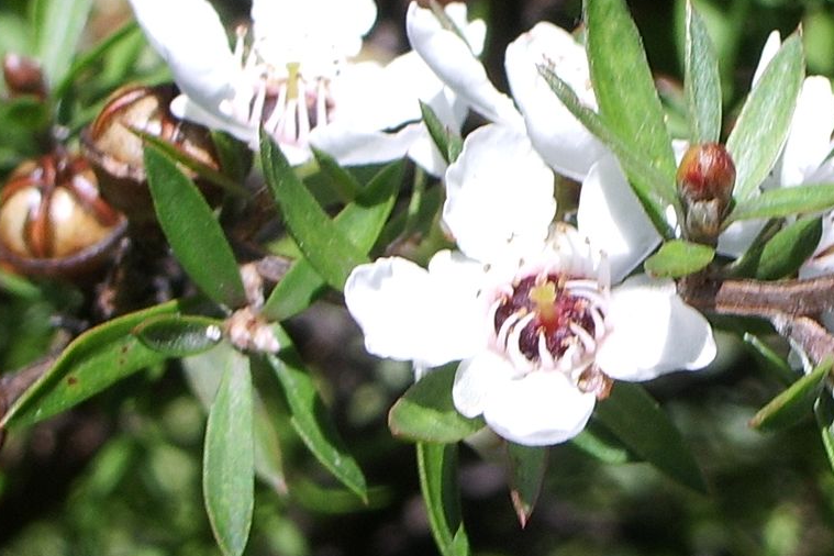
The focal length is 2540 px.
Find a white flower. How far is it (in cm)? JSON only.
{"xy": [530, 296], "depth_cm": 11.9}
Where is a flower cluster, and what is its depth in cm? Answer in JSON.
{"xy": [499, 188], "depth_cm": 11.8}
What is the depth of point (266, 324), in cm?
12.3
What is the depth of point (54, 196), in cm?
13.6
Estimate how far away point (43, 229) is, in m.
0.14
